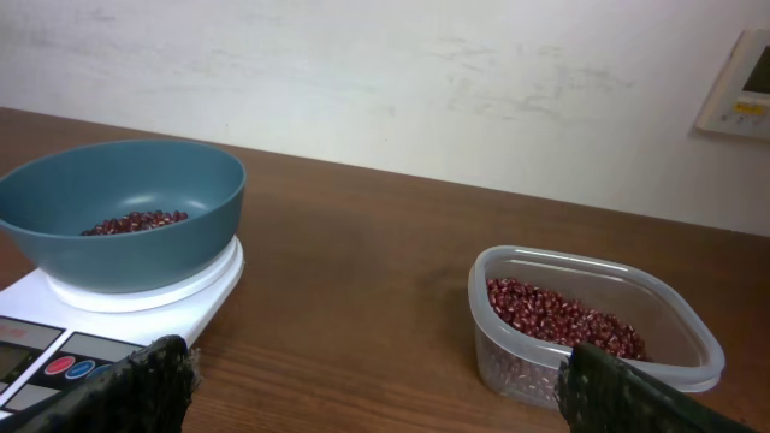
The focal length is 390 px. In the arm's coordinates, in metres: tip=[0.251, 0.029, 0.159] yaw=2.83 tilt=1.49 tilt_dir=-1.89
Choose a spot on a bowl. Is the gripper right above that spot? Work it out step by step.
Bowl: pixel (84, 185)
Where the gripper would land: below the picture
Error right in the picture ≈ -0.256 m
Error up in the picture ≈ 0.241 m
Picture right, in the arm's axes = (cos(yaw), sin(yaw)) = (cos(2.83), sin(2.83)) = (-0.952, 0.307)
Picture up, in the arm's axes = (-sin(yaw), cos(yaw)) = (-0.307, -0.952)
Move = error right · picture right + error up · picture up = -0.256 · (-0.952, 0.307) + 0.241 · (-0.307, -0.952) = (0.170, -0.308) m
Goal = tip + move = (0.251, 0.029) + (0.170, -0.308) = (0.421, -0.279) m
Length of the move = √(0.170² + (-0.308)²) = 0.352 m
Lined up (within 0.02 m)? 0.352 ≥ 0.02, so no
